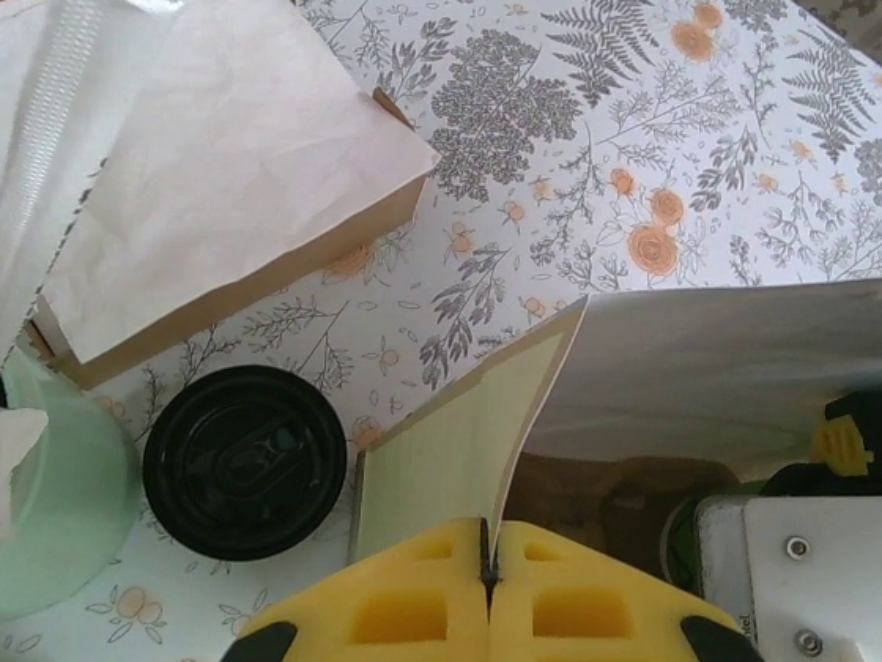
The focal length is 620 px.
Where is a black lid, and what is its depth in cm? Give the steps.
Pixel: (244, 461)
Edge pixels: (177, 395), (312, 530)
Size in the image = sqrt((312 - 177)**2 + (530 - 395)**2) = 191 px
True size ~ 9.0 cm
Depth = focal length * true size / size in the image = 620 * 9.0 / 191 = 29.2 cm
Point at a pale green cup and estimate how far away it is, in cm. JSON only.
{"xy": [77, 479], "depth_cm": 20.8}
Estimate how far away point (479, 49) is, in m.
0.454
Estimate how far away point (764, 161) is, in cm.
50.2
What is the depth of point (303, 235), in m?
0.305
